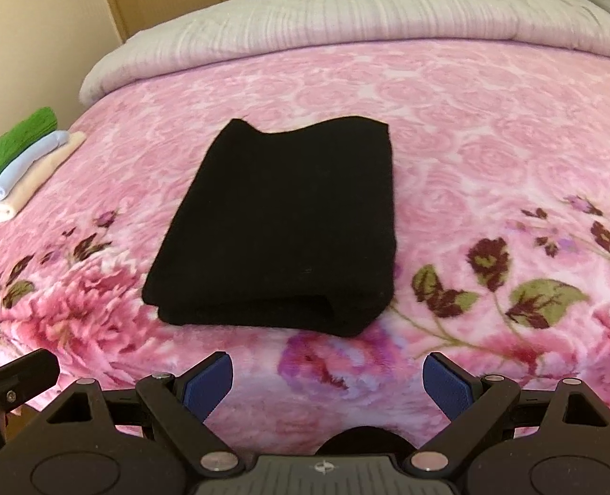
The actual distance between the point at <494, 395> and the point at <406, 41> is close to 93.8 cm.
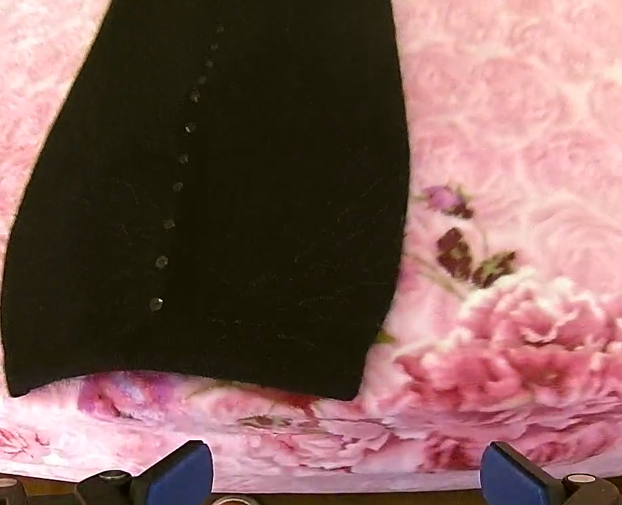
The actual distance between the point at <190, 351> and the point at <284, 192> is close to 15.5 cm.
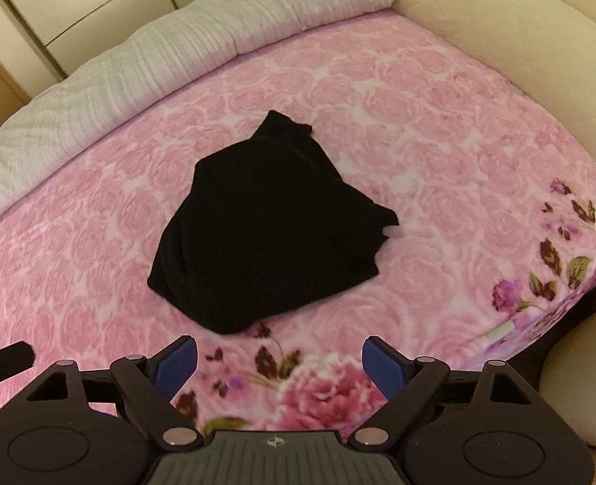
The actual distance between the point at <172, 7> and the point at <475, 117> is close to 173.7 cm.
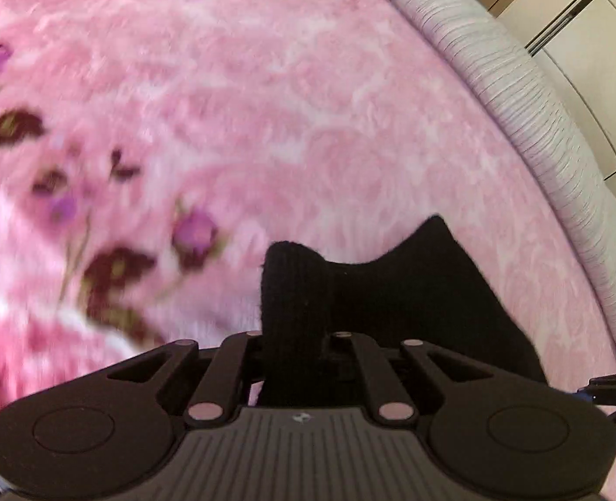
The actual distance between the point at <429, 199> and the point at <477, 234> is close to 9.2 cm.
